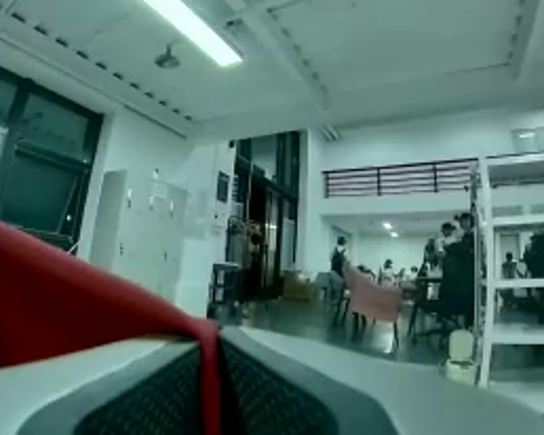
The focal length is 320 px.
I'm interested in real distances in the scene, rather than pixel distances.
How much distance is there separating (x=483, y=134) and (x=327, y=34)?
402.0 centimetres

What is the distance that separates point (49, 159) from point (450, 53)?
13.543 feet

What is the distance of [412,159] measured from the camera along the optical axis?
539.8cm

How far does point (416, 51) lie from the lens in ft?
8.465

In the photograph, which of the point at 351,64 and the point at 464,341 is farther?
the point at 351,64

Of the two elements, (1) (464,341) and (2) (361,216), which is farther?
(2) (361,216)

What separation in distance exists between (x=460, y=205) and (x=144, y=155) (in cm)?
501.4

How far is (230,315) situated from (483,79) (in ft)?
14.451

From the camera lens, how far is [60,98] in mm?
2847

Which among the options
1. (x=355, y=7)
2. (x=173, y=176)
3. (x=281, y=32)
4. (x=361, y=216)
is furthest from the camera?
(x=361, y=216)

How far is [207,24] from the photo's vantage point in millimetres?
1802

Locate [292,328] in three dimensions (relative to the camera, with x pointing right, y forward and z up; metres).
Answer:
(0.286, 4.321, -1.490)

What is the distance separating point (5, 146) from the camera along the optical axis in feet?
7.852

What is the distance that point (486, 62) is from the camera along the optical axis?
2627 millimetres

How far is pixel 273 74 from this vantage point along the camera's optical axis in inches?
119.84

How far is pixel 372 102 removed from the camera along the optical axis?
321.1cm

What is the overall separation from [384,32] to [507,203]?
5.259m

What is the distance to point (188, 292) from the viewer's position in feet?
12.226

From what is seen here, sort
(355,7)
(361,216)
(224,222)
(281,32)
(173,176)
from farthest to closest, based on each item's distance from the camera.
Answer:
(361,216), (224,222), (173,176), (281,32), (355,7)

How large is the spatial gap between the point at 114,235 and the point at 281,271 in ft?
13.212

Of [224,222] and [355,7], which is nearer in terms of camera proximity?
[355,7]

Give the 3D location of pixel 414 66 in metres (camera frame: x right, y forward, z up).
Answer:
(1.423, 2.802, 1.399)

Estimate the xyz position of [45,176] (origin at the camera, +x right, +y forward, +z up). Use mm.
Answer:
(-2372, 2810, 368)
